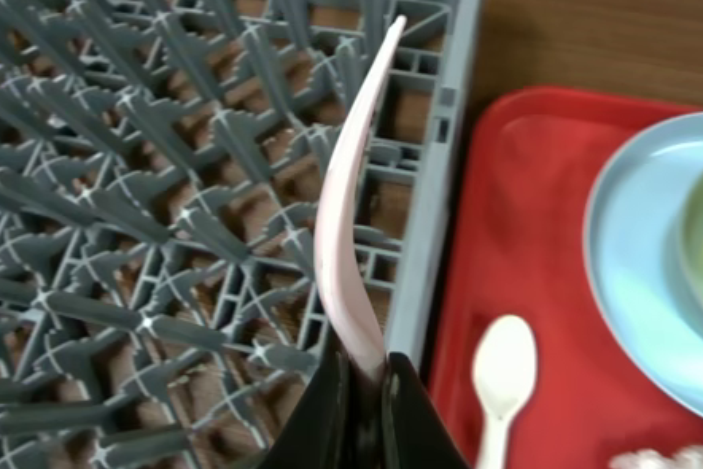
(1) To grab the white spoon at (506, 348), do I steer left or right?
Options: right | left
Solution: right
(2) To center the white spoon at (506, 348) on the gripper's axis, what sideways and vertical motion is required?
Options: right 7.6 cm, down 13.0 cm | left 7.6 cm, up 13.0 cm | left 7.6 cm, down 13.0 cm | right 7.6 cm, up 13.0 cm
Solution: right 7.6 cm, down 13.0 cm
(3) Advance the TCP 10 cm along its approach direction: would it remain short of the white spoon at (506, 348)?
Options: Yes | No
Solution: Yes
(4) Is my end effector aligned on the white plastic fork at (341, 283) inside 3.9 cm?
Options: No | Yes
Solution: Yes
